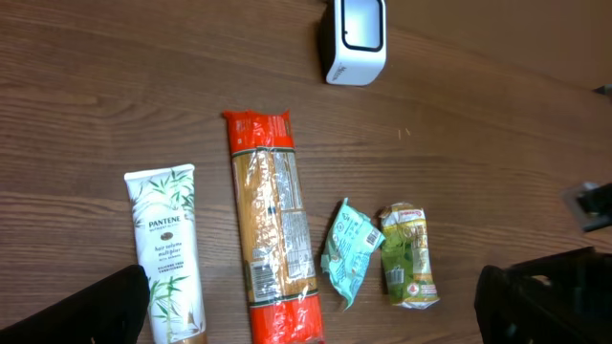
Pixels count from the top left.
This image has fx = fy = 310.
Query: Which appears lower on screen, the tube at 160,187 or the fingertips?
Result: The fingertips.
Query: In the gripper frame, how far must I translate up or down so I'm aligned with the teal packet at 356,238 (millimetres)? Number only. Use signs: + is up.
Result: -189
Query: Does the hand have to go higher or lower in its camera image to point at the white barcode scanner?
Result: up
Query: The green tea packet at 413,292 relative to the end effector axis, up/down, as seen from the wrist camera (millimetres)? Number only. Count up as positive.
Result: -235
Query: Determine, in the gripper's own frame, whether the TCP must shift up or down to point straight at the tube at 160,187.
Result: down
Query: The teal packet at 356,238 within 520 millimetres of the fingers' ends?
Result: Yep.
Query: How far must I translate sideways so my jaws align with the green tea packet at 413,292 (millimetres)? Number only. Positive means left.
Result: -135
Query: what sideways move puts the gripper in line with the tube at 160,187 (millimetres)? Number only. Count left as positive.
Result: 168
